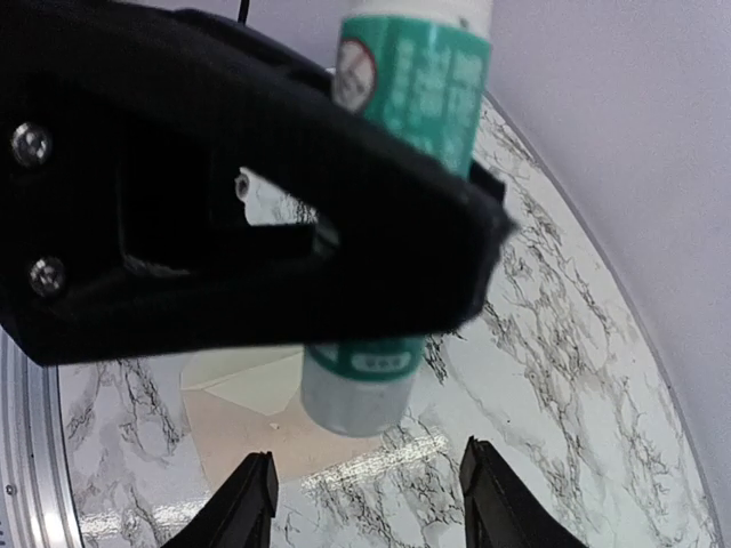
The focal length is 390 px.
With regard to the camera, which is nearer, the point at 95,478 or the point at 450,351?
the point at 95,478

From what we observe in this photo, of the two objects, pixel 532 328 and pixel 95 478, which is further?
pixel 532 328

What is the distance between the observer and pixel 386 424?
61 millimetres

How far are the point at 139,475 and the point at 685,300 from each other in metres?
0.666

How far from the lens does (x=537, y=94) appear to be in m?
0.589

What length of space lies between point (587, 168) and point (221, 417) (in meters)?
0.602

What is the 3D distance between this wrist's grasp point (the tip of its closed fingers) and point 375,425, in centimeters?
4.4

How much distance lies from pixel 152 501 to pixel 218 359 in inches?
6.01

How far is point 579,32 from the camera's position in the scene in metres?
0.462

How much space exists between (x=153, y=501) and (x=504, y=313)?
1.358ft

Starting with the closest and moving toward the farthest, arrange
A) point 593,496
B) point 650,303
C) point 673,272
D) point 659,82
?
1. point 593,496
2. point 659,82
3. point 673,272
4. point 650,303

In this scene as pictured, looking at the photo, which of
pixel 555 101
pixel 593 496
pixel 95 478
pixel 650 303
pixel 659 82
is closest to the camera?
pixel 95 478

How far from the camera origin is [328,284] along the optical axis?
0.044 meters

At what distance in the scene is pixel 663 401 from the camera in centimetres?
40.1

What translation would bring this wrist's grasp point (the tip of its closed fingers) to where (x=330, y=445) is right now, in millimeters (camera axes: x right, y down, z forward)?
(-24, 106, 239)

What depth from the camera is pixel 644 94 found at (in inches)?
15.63

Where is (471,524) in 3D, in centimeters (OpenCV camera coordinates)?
(3.0, 6.7, 8.7)

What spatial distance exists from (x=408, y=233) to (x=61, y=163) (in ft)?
0.167

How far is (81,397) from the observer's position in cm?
30.9

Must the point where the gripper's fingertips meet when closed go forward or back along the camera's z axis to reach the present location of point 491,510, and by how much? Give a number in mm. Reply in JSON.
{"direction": "back", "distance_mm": 23}

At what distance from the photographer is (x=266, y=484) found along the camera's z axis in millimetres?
85

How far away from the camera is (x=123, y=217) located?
5.9 centimetres

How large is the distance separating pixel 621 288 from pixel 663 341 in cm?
10.3

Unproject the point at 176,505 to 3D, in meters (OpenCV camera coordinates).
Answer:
(-0.158, 0.206, 0.281)

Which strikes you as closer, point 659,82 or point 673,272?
point 659,82

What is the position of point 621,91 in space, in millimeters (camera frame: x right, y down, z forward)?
(378, -255, 431)

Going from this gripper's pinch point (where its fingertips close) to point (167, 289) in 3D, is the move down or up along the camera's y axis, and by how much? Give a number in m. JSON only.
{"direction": "up", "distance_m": 0.049}
